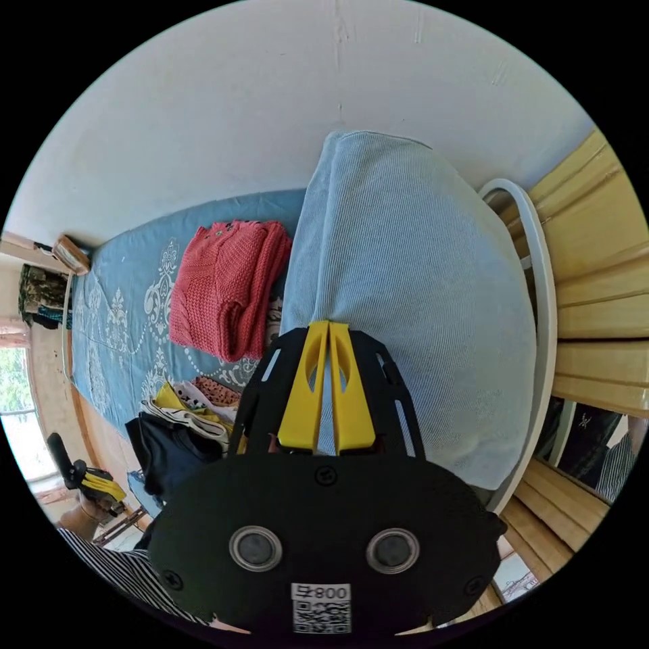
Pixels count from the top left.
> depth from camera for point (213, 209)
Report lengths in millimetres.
460 millimeters.
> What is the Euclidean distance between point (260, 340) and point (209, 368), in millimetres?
200 millimeters.
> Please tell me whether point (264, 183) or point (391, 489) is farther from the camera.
Point (264, 183).
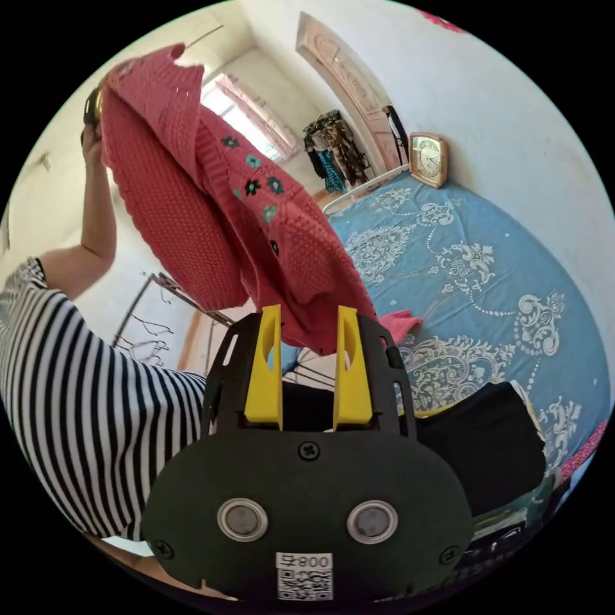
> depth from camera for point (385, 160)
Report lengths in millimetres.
1683 millimeters.
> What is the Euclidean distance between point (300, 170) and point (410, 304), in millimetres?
3255 millimeters.
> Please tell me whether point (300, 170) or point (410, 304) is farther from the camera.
Point (300, 170).
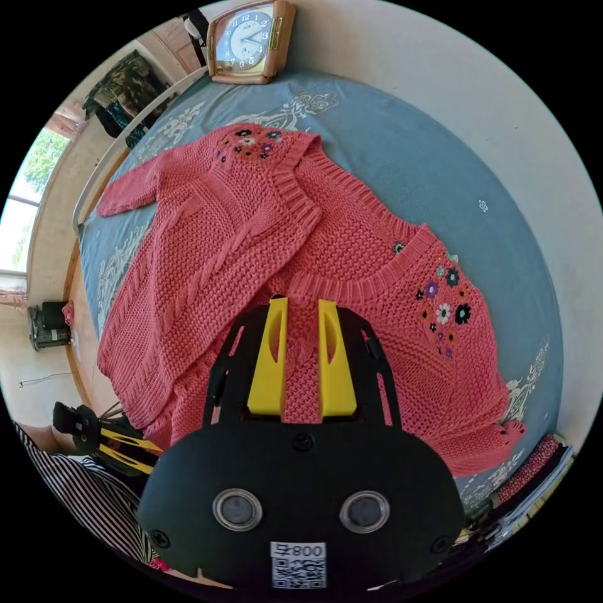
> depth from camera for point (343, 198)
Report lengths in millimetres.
206 millimeters.
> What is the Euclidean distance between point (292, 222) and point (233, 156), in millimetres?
147 millimeters.
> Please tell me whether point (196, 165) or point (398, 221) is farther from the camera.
Point (196, 165).
